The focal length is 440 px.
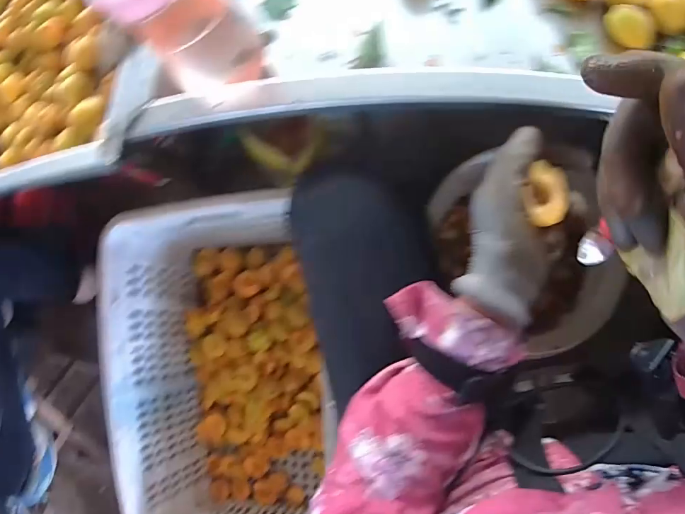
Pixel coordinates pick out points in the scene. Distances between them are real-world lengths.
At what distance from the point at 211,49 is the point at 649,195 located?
0.303 meters

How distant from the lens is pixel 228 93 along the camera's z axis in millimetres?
323

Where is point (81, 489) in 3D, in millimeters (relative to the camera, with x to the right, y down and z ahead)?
(-771, 634, 950)

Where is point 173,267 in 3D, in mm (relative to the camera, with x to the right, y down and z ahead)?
(-305, 14, 743)

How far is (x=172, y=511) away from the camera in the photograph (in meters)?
0.647

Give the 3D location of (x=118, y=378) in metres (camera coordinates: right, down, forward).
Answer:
(-0.340, 0.171, 0.571)

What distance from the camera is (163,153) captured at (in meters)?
0.729

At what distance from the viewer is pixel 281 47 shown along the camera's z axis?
0.371 meters

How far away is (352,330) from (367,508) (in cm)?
12.8

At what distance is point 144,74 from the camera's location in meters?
0.384

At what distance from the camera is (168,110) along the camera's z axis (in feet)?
1.075

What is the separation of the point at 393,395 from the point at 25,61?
0.660m

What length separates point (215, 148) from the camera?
0.763 meters

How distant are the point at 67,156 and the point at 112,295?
263 mm

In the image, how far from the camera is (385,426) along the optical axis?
278mm

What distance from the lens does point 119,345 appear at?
580 millimetres
